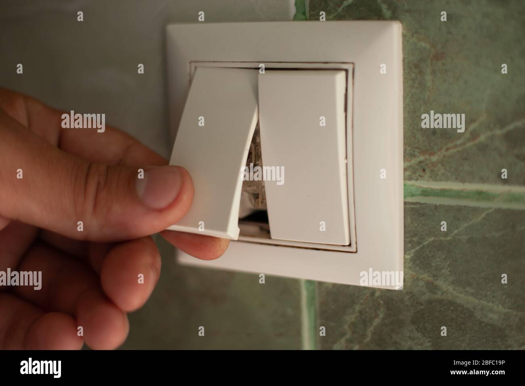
**Question:** I'd like to know the width of the light switch near (296, 144).
1: 13.8cm
2: 5.7cm
3: 3.6cm
4: 8.9cm
**Answer:** 4

**Question:** Tell me how far into the scene the white light switch plate sits, measured from the camera.
1: 32.8cm
2: 19.0cm
3: 56.8cm
**Answer:** 2

**Question:** Give me the depth of the light switch near (296, 144).
1: 19.2cm
2: 29.9cm
**Answer:** 1

**Question:** More than 4.2cm wide: is that true of the white light switch plate?
1: Yes
2: No
**Answer:** 1

